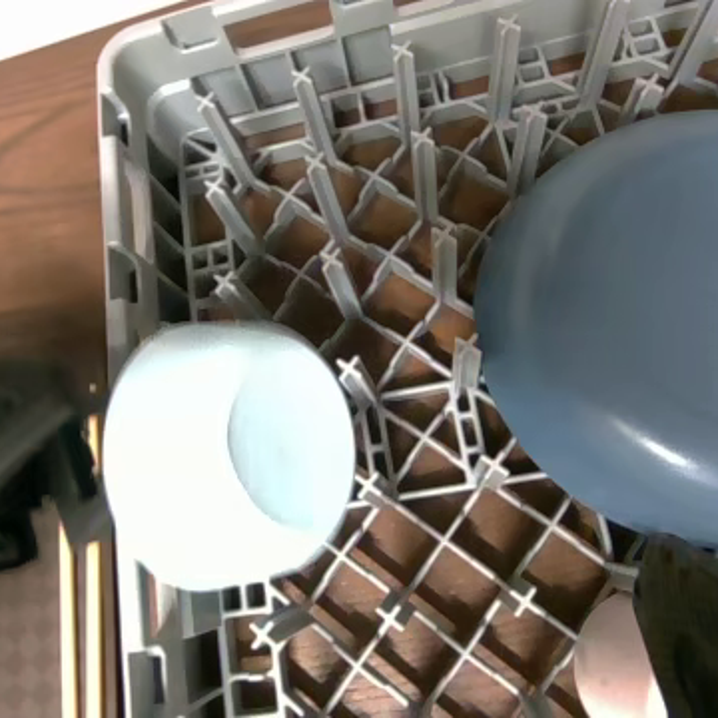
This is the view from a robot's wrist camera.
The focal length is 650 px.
Is the gripper more to the left than the large round blue plate at <693, 318> is? Answer: yes
Find the depth of the large round blue plate at <693, 318>. Measure in centimeters. Answer: 25.3 cm
